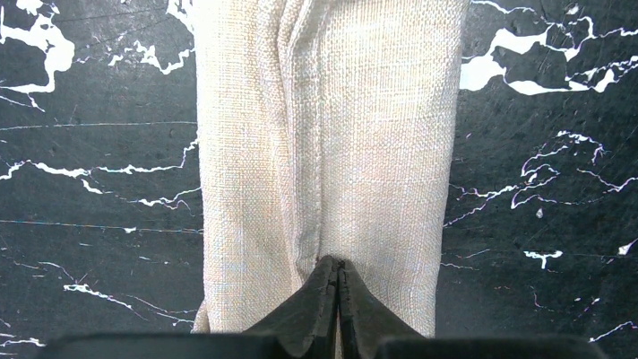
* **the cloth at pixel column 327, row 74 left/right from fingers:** 0.3 cm left
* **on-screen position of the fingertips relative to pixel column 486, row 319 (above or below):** above
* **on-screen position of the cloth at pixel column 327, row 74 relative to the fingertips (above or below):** above
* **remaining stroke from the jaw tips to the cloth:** 3.1 cm
